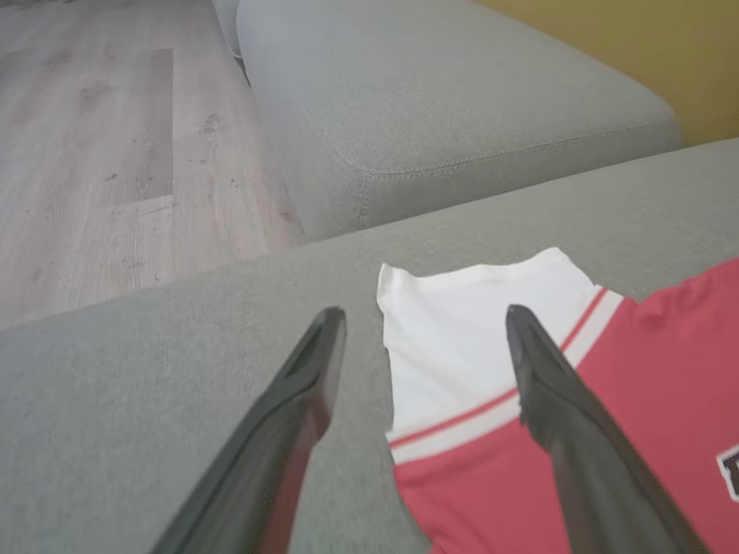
<question>What's the camera's distance to the yellow wall at <686, 21>? A rough figure will do.</question>
<answer>561 mm.</answer>
<question>distance camera point <445, 474>
A rough figure will do.</question>
<answer>179 mm.</answer>
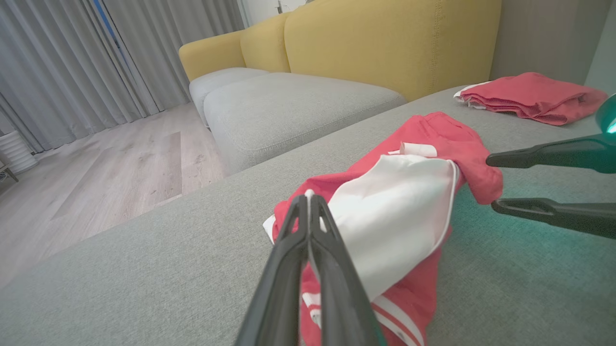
<question>What's the camera's distance to the garment at <399, 192>? A rough figure will do.</question>
<answer>133 mm.</answer>
<question>distance camera point <500, 117>
A rough figure will do.</question>
<answer>370 mm.</answer>
